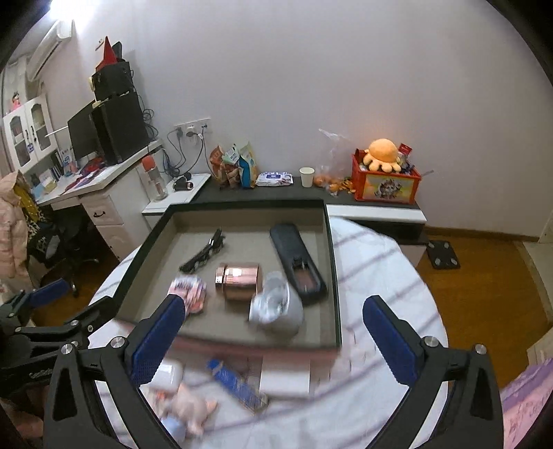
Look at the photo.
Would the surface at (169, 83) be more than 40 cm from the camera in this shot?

yes

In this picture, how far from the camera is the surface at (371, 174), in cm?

85.7 cm

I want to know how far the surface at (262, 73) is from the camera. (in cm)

81.2 cm

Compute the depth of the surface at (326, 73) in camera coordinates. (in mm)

763 mm

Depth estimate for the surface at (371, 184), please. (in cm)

89.2 cm

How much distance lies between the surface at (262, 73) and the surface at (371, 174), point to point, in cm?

71.2 cm

